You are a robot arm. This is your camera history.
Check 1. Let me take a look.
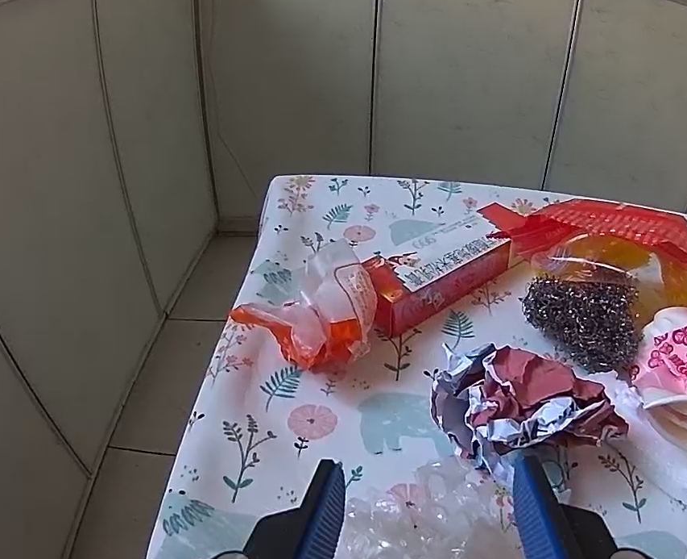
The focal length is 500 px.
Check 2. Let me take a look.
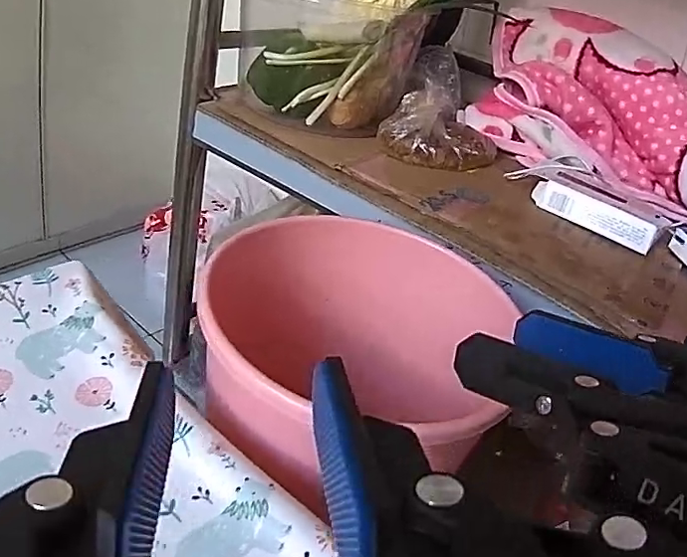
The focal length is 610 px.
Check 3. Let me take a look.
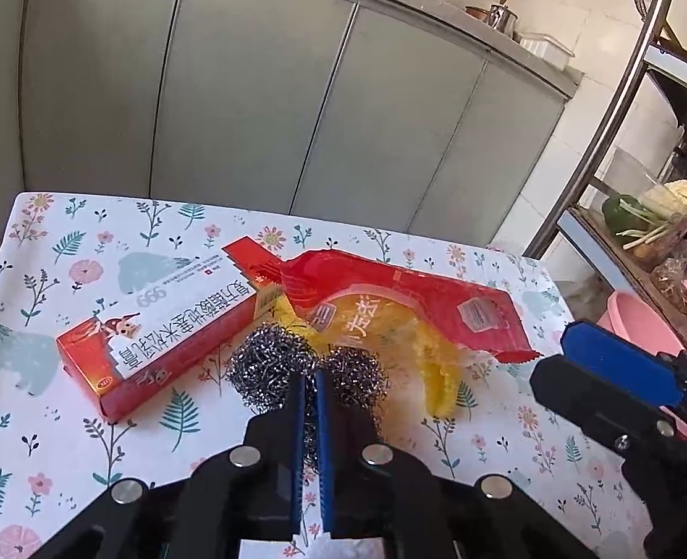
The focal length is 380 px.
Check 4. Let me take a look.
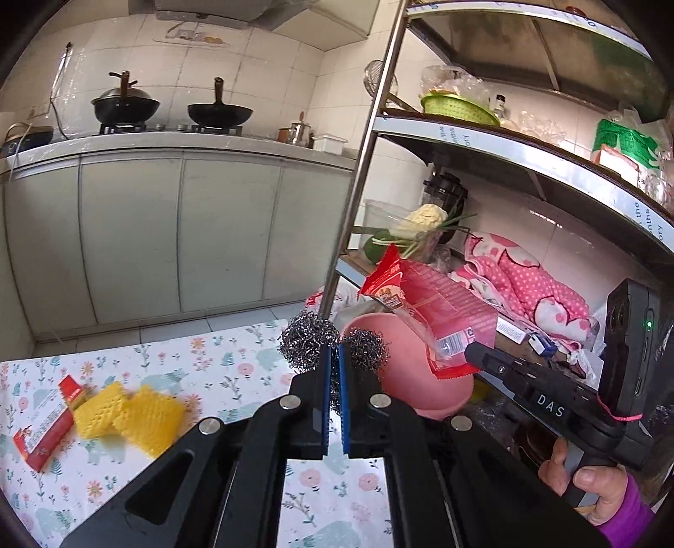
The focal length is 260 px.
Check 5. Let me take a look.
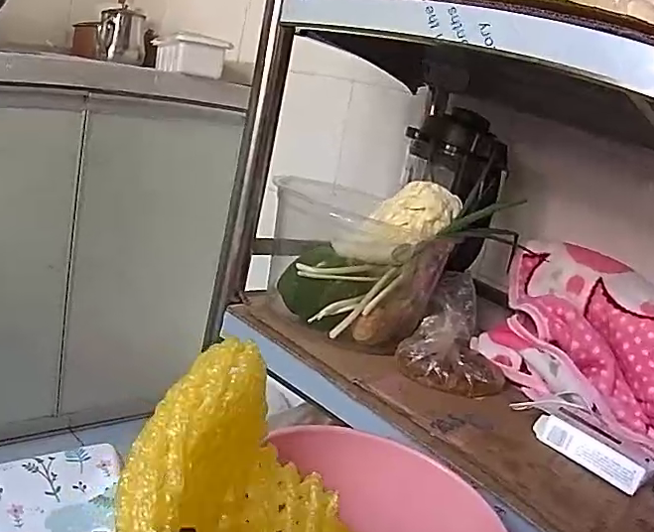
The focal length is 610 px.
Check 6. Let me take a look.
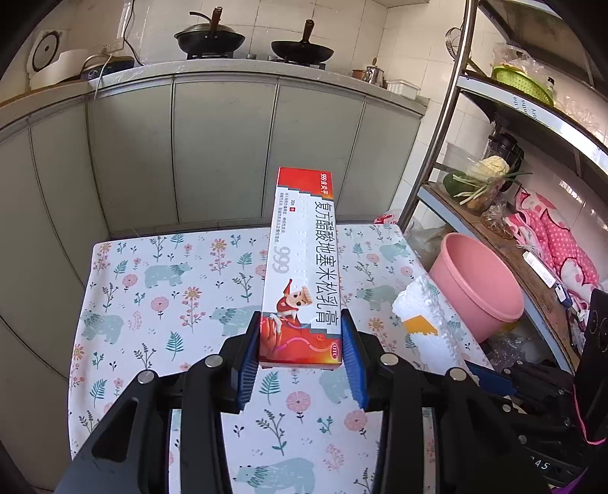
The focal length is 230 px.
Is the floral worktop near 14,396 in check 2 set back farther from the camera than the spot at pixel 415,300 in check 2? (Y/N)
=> N
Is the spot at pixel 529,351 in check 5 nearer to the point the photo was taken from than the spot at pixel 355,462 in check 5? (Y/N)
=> N
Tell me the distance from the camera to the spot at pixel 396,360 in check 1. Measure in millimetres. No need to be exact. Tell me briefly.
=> Maybe 260 mm.
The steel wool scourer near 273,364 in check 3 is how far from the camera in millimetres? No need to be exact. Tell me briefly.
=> Maybe 138 mm.
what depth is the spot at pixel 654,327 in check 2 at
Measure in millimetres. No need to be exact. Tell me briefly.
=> Close to 443 mm.
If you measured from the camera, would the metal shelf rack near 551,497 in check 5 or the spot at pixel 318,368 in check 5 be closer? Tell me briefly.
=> Should be the metal shelf rack near 551,497 in check 5.
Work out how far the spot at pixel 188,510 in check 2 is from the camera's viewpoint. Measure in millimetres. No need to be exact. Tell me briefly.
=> It's roughly 284 mm from the lens.
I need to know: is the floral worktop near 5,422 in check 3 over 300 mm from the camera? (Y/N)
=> N
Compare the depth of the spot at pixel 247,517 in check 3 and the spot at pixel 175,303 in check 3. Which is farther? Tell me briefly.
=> It would be the spot at pixel 175,303 in check 3.
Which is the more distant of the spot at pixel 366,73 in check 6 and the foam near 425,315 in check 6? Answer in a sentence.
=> The farther one is the spot at pixel 366,73 in check 6.
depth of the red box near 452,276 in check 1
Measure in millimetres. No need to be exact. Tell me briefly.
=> Roughly 284 mm from the viewpoint.
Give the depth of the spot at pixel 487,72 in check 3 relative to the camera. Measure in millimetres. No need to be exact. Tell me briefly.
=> It's about 900 mm away.
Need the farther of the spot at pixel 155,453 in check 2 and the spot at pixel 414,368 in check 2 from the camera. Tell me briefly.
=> The spot at pixel 414,368 in check 2, I'd say.
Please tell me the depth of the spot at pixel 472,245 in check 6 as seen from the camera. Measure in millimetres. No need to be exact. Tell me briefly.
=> The depth is 421 mm.
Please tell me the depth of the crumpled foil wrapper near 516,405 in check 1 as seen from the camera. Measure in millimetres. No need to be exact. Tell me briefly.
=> Around 184 mm.
